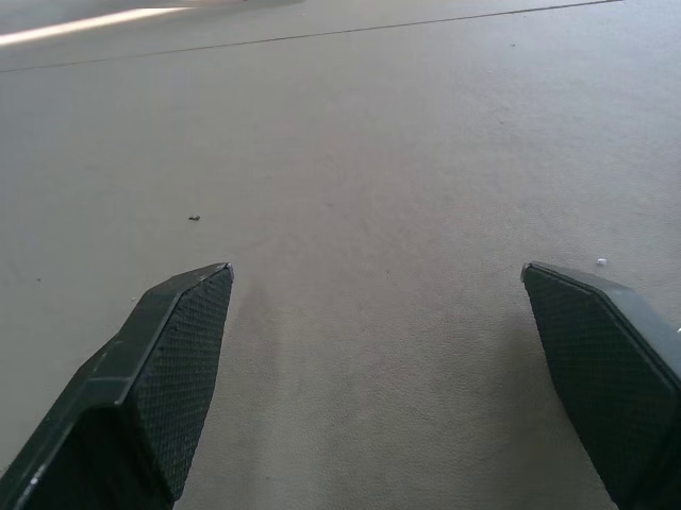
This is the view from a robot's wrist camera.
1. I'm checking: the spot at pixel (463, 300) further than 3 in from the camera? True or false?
True.
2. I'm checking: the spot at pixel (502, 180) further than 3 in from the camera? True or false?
True.
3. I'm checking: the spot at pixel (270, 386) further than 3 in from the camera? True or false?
True.
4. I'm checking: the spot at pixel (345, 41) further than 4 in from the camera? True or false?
True.
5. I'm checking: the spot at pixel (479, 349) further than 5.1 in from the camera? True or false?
False.
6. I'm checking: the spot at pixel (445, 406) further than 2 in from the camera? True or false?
True.
